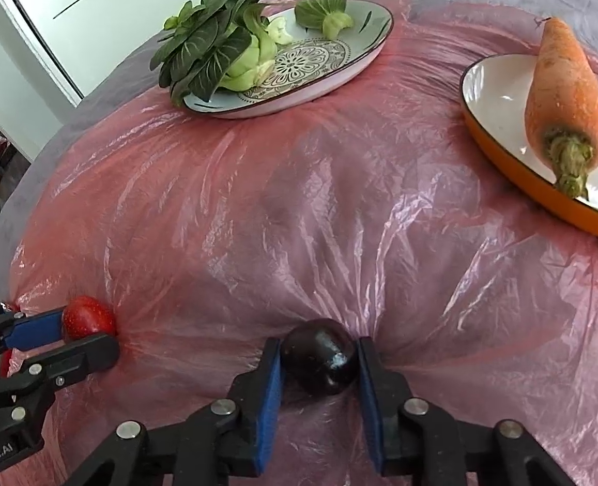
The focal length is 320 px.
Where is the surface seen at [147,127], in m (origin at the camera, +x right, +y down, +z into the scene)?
(-0.128, -0.098, 0.234)

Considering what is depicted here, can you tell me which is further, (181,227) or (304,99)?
(304,99)

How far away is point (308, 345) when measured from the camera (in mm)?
102

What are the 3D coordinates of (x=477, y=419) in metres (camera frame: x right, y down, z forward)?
(0.057, 0.056, 0.079)

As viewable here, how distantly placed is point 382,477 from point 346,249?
0.087 meters

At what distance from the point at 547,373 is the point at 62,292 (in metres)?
0.254

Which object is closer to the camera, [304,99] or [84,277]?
[84,277]

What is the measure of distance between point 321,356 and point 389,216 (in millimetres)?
63

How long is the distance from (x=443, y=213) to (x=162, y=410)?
0.149 meters

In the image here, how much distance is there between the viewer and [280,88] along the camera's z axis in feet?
0.775

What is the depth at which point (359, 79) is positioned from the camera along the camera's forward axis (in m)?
0.202

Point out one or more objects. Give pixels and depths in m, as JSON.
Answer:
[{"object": "dark purple plum", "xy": [320, 362], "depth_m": 0.099}, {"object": "carrot", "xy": [564, 93], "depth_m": 0.095}, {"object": "red fruit", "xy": [87, 322], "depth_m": 0.133}]

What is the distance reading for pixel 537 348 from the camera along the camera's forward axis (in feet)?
0.262

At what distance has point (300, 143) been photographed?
0.549 feet

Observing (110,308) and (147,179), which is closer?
(110,308)

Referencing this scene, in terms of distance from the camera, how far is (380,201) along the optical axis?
131 mm

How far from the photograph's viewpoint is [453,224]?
118 mm

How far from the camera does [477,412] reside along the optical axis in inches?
3.15
